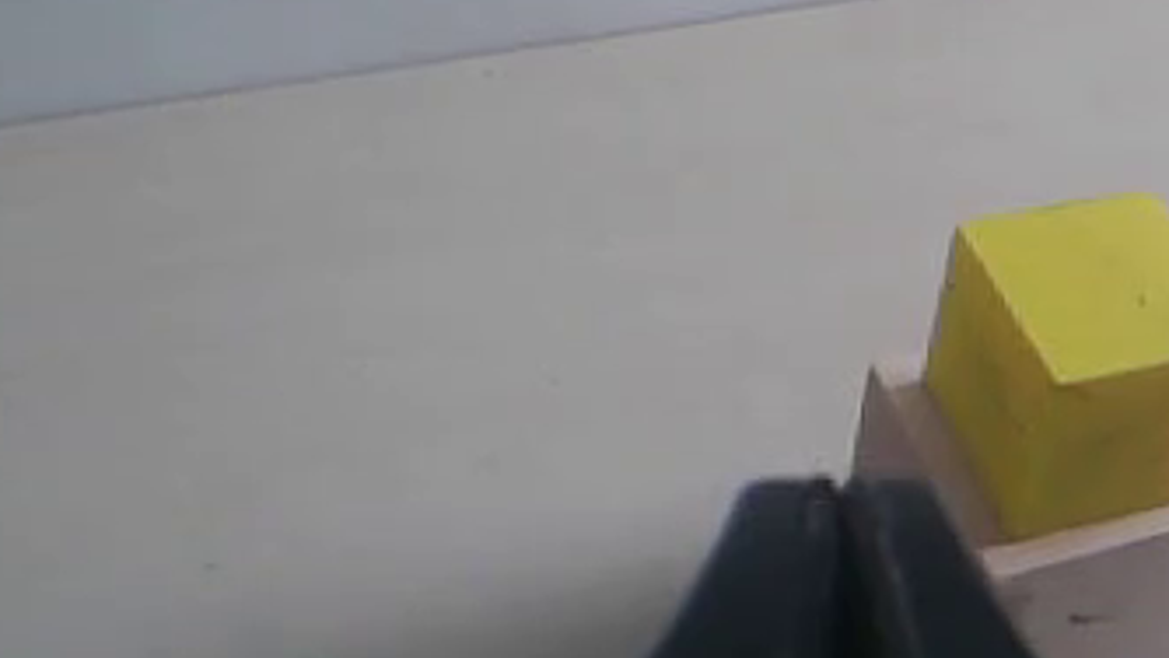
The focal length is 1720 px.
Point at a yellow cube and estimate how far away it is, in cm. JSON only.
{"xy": [1097, 351], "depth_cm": 41.9}
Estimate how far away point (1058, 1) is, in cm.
79.4
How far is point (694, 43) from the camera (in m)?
0.737
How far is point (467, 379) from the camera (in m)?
0.576
